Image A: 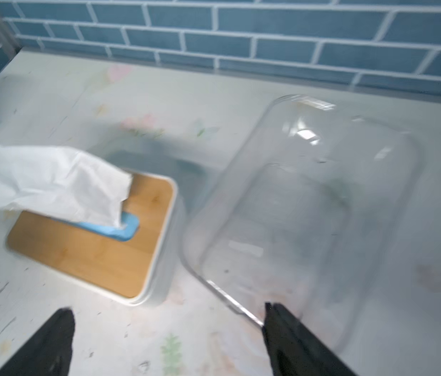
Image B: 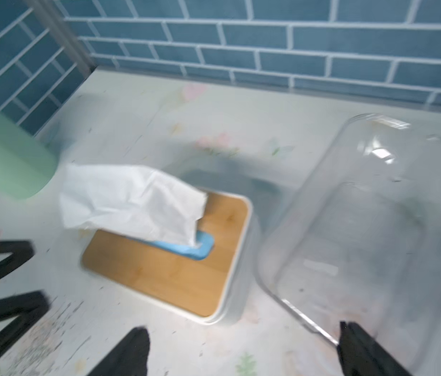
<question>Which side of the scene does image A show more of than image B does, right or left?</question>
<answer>right</answer>
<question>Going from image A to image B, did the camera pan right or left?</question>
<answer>left</answer>
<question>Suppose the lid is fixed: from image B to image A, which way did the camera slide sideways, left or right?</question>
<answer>right</answer>
